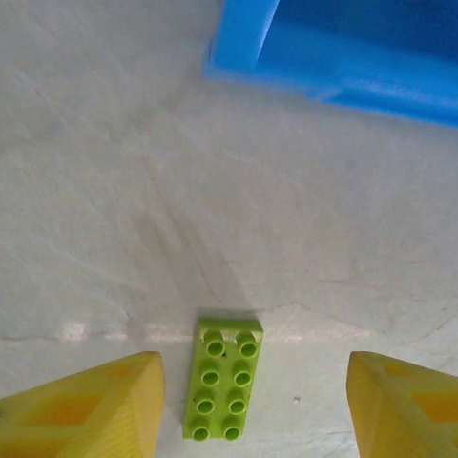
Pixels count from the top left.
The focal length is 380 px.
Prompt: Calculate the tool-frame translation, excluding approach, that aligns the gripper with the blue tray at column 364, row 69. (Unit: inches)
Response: The sideways and vertical offset from the gripper's axis to the blue tray at column 364, row 69 is 1.3 in to the right and 2.6 in up.

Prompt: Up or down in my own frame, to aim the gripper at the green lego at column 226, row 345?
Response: To aim directly at the green lego at column 226, row 345, the end effector must shift, in its own frame, down.

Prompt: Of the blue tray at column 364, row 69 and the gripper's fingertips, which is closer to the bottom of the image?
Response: The gripper's fingertips are closer to the bottom edge than the blue tray at column 364, row 69.

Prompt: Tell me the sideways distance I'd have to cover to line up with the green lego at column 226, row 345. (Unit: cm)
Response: I need to move sideways to line up with the green lego at column 226, row 345, and the move is 1.3 cm to the left.

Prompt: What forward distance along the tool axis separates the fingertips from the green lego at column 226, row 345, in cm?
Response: Only counting the approach direction, the green lego at column 226, row 345 is forward of the fingertip plane by 6.9 cm.

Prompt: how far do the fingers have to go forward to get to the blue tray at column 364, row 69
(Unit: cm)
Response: The forward offset of the blue tray at column 364, row 69 from the gripper's fingertips along the gripper's axis is 5.6 cm.

